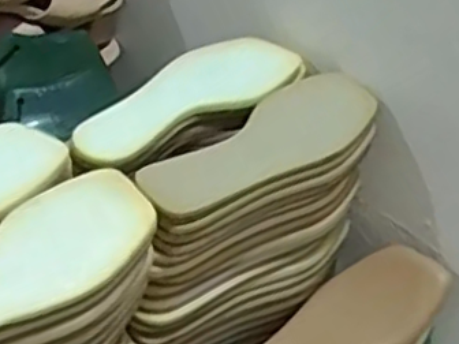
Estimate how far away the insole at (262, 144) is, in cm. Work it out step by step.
Edges: (144, 193), (373, 95)
Real size ≈ 19.3 cm
Apparent size = √((373 - 144)² + (193 - 95)²) = 249 px
Focal length ≈ 830 px
Distance from the camera = focal length · real size / apparent size = 830 · 19.3 / 249 = 64.3 cm
